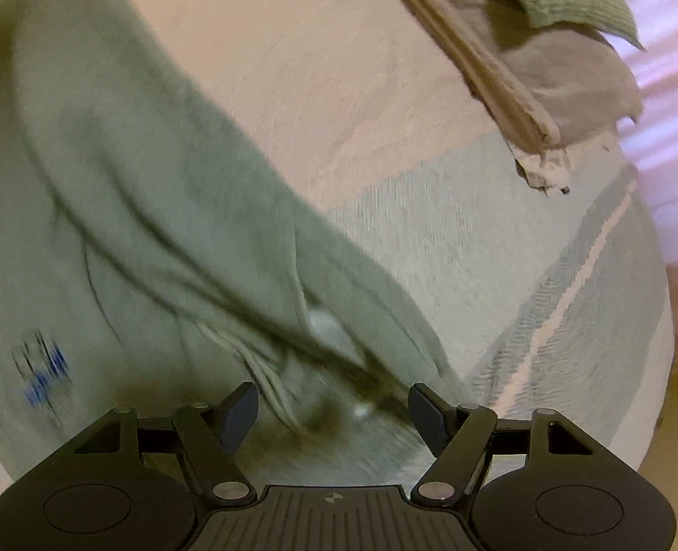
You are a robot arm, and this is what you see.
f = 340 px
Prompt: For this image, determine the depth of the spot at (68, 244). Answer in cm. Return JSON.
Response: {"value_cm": 15.5}

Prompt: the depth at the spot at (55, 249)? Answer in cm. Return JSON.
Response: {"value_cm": 15.3}

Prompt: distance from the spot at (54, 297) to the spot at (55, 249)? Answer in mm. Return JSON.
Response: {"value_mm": 29}

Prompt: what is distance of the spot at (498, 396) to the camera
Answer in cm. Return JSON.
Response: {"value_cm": 29.9}

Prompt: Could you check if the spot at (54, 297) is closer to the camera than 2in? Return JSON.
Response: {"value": false}

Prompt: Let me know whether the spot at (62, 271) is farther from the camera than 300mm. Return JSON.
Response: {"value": false}

